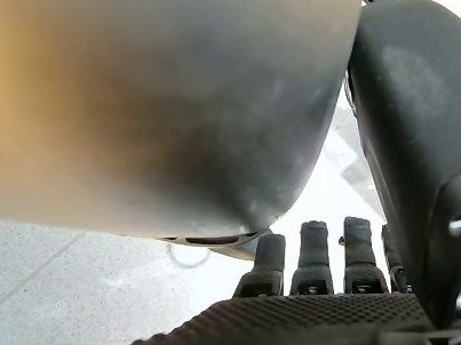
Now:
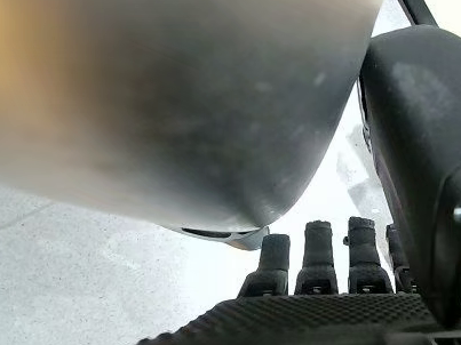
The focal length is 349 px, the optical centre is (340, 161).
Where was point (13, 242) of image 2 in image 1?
[20, 310]
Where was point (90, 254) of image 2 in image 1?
[102, 301]
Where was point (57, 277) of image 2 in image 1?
[75, 332]
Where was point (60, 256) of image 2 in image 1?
[72, 311]
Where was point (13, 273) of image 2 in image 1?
[29, 340]
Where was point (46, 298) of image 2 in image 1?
out of view
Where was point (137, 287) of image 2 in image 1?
[159, 321]
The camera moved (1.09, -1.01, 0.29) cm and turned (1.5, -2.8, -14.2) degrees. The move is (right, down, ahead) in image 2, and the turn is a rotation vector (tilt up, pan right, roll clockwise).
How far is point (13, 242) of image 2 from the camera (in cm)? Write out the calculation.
Match in image 1: (20, 310)
Lens distortion: small
Corrected for the turn = (20, 310) rotated by (-1.5, 2.8, 14.2) degrees = (21, 236)
Parallax in x = 21 - 13 = 8 px, too small to triangulate
Depth by eye ≈ 60.4 cm
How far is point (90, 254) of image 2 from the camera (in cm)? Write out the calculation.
Match in image 1: (102, 301)
Lens distortion: small
Corrected for the turn = (102, 301) rotated by (-1.5, 2.8, 14.2) degrees = (97, 247)
Parallax in x = 97 - 90 = 7 px, too small to triangulate
Depth by eye ≈ 62.7 cm
